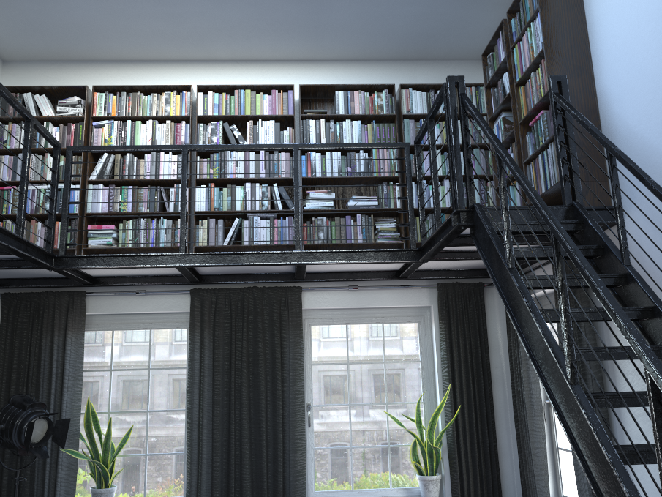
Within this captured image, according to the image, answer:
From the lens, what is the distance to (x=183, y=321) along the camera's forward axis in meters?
5.62

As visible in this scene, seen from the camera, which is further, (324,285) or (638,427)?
(324,285)

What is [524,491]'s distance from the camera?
508cm

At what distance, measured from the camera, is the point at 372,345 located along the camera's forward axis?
5697mm

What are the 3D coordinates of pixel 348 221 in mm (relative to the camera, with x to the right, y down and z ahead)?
(148, -230, 5477)

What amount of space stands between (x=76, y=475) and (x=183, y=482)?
84 centimetres

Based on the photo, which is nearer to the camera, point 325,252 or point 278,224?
point 325,252

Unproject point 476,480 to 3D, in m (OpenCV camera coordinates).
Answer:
(1.16, 1.84, 5.28)

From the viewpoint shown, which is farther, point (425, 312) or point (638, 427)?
point (425, 312)

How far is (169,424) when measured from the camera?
5471 millimetres

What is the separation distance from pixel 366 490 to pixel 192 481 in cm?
141

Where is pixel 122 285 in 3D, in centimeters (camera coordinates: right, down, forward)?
(-176, 31, 549)

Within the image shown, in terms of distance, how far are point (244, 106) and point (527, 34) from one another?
247 centimetres

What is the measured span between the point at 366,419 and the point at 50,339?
8.84 feet

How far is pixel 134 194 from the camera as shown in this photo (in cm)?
542

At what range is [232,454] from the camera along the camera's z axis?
519cm

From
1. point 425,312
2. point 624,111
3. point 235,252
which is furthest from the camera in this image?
point 425,312

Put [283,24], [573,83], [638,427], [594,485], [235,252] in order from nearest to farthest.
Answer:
1. [638,427]
2. [594,485]
3. [573,83]
4. [235,252]
5. [283,24]

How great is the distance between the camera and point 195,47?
572cm

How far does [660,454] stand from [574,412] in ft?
1.90

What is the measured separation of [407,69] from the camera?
6.07m

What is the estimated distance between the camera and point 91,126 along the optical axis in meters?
5.51

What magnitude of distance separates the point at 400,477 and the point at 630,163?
3475 millimetres
